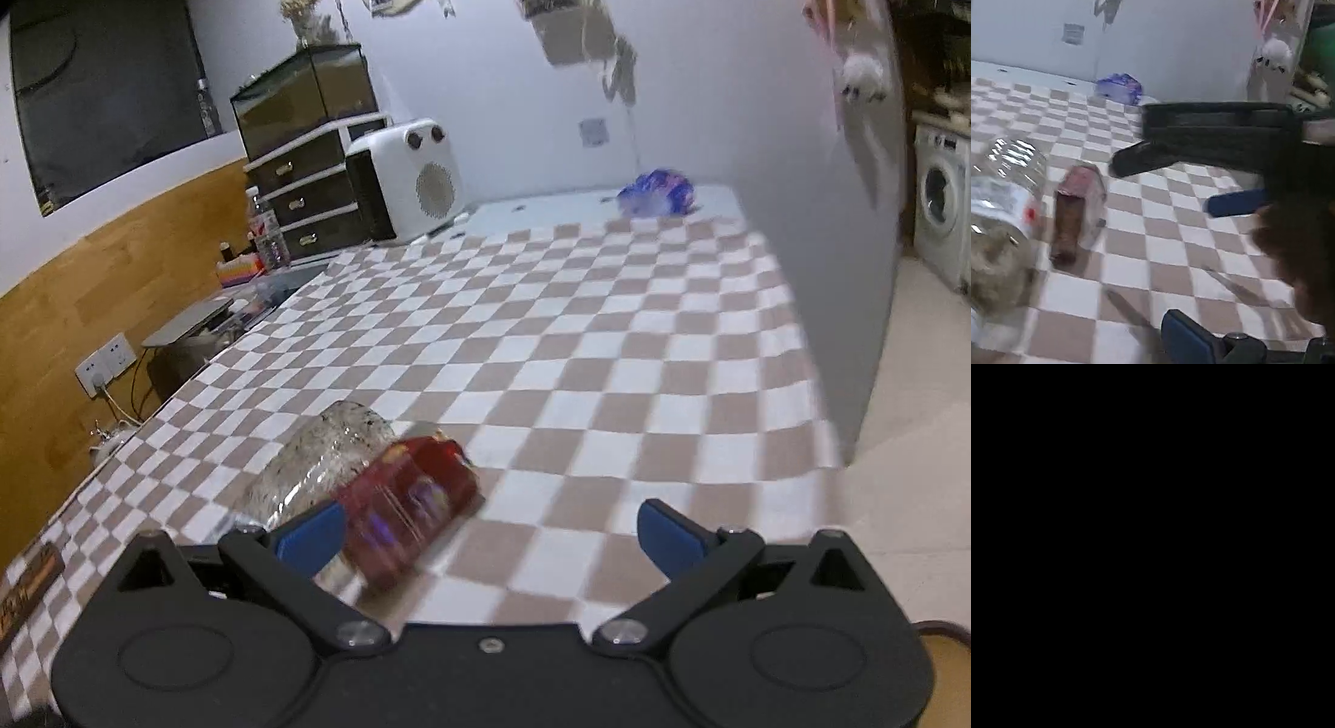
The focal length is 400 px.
Q: How far away from the viewer does point x=1013, y=63 sit?
A: 105.4cm
Q: What's the camera's distance to point x=1305, y=97?
A: 291.6cm
Q: What depth does the camera see point x=1273, y=94 at?
A: 120.4cm
Q: Say which is more distant from the camera: point x=975, y=92 or point x=1090, y=18.
A: point x=1090, y=18
